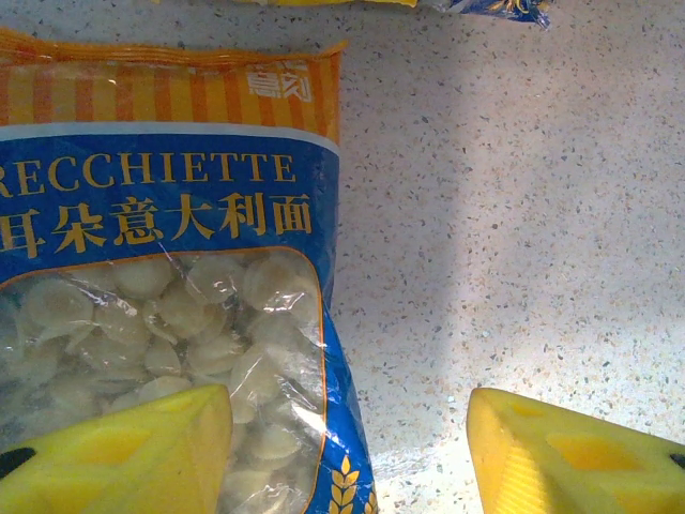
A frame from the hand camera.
Along the camera's viewing axis, point <659, 125> is 28.7 cm out.
From point <442, 18> to point <12, 324> it is 26.6 cm.
From the camera's viewpoint, the farther of point <442, 18> and point <319, 336> is point <442, 18>.
In the real scene, point <319, 336> and point <258, 383> are separated by 3.1 cm, point to point.
The estimated depth of point <85, 362> from the camera is 15.3 cm.
Along the camera's viewing axis, point <258, 383> is 16.1 cm out.
The depth of point <12, 324> is 14.2 cm.
